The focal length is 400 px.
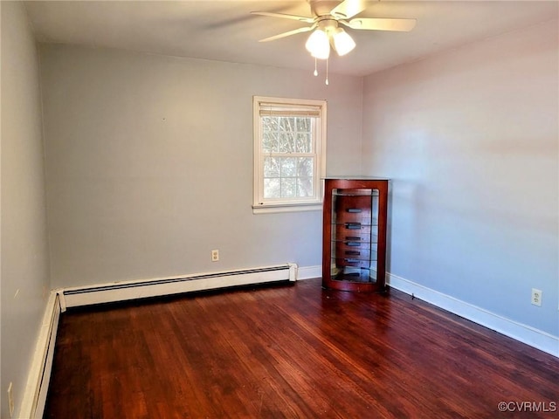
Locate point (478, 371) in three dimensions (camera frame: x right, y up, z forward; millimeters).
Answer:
(1221, -996, 2438)

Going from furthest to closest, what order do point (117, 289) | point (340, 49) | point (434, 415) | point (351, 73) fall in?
point (351, 73) > point (117, 289) > point (340, 49) > point (434, 415)

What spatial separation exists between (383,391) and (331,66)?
3003 millimetres

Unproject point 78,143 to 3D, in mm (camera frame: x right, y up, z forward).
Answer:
(-1701, 557, 3352)

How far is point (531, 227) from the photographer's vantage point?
278cm

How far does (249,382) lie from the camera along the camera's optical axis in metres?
2.30

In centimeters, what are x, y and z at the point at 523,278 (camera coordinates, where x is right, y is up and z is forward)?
(175, -49, 285)

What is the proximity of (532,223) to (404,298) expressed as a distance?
136cm

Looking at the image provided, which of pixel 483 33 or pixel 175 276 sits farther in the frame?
pixel 175 276

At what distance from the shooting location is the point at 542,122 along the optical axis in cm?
269

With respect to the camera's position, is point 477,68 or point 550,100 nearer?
point 550,100

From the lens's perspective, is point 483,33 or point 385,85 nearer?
point 483,33

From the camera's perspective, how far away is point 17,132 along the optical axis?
205cm

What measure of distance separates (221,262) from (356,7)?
2.67 metres

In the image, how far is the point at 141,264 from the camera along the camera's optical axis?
3662mm

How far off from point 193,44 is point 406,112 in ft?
6.76

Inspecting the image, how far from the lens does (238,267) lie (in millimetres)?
4070

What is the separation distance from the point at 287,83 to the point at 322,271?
1.97 m

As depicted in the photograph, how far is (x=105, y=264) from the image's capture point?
11.6 feet

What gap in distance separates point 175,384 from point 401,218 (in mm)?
2650

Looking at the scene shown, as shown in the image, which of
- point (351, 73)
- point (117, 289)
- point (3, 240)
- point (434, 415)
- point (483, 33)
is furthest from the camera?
point (351, 73)

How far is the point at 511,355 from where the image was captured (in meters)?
2.65

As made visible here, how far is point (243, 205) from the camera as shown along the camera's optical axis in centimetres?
402
